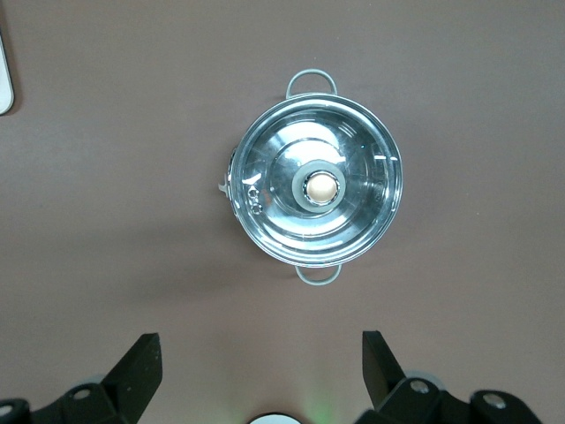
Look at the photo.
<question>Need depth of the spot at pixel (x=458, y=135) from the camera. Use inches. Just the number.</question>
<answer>23.6</answer>
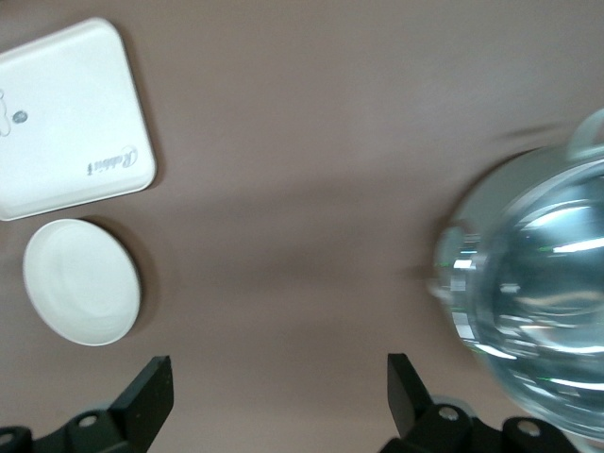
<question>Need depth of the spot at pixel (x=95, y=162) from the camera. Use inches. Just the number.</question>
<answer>20.2</answer>
